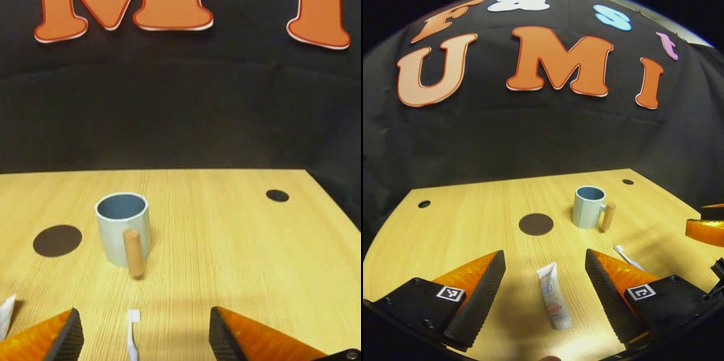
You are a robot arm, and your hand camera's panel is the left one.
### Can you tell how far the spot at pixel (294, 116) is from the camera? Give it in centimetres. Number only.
66.0

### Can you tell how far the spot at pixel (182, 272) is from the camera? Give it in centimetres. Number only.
42.7

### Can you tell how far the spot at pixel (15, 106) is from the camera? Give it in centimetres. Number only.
58.0

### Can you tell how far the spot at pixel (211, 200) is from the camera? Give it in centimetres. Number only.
62.4

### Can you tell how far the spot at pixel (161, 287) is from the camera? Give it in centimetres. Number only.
39.3

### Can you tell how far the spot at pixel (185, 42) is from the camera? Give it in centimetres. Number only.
54.7

